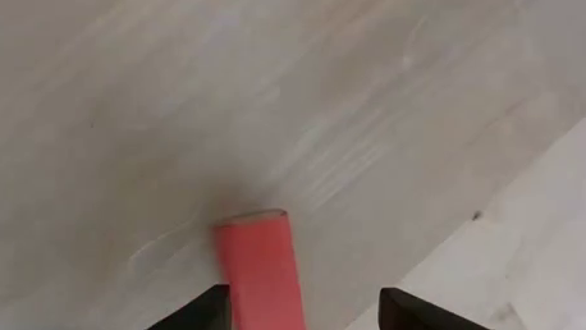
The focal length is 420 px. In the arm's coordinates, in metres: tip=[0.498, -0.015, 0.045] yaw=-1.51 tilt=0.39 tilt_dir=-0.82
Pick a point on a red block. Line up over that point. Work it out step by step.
Red block: pixel (262, 314)
Spot straight below the gripper: (266, 273)
Error right in the picture ≈ 0.000 m
Error up in the picture ≈ -0.014 m
Picture right, in the arm's axes = (cos(yaw), sin(yaw)) = (cos(-1.51), sin(-1.51)) = (0.061, -0.998)
Picture up, in the arm's axes = (-sin(yaw), cos(yaw)) = (0.998, 0.061)
Move = error right × picture right + error up × picture up = 0.000 × (0.061, -0.998) + (-0.014) × (0.998, 0.061) = (-0.014, -0.001) m
Target = tip + move = (0.498, -0.015) + (-0.014, -0.001) = (0.484, -0.016) m
Distance to move = √((-0.014)² + (-0.001)²) = 0.014 m
Lined up before moving (within 0.02 m)? 0.014 < 0.02, so yes
